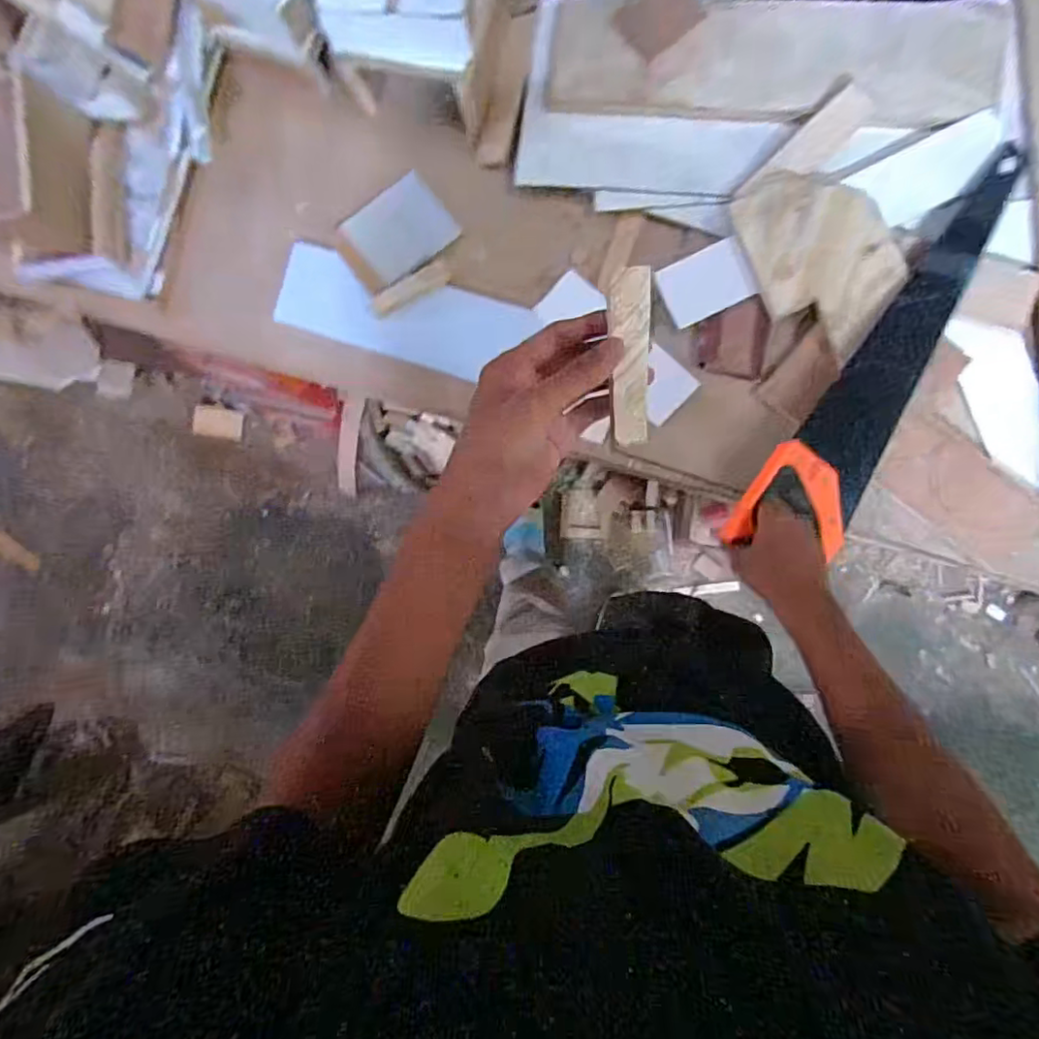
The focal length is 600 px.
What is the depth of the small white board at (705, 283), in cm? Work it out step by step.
Edges: (664, 303), (746, 264)
Real span: about 10.4 cm
Apparent span = sqrt((746 - 664)^2 + (303 - 264)^2) = 91 px
Depth = focal length * real span / apparent span = 600 * 10.4 / 91 = 68.6 cm
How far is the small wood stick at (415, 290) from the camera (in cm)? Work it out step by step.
Edges: (371, 308), (449, 268)
Real span: about 10.6 cm
Apparent span = sqrt((449 - 371)^2 + (308 - 268)^2) = 88 px
Depth = focal length * real span / apparent span = 600 * 10.6 / 88 = 72.3 cm
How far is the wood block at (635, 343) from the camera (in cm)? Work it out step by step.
Edges: (629, 266), (625, 446)
Real span: about 10.5 cm
Apparent span = sqrt((629 - 625)^2 + (446 - 266)^2) = 180 px
Depth = focal length * real span / apparent span = 600 * 10.5 / 180 = 35.0 cm
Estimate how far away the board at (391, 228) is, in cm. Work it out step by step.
Edges: (360, 260), (439, 199)
Real span: about 12.0 cm
Apparent span = sqrt((439 - 360)^2 + (260 - 199)^2) = 100 px
Depth = focal length * real span / apparent span = 600 * 12.0 / 100 = 72.0 cm
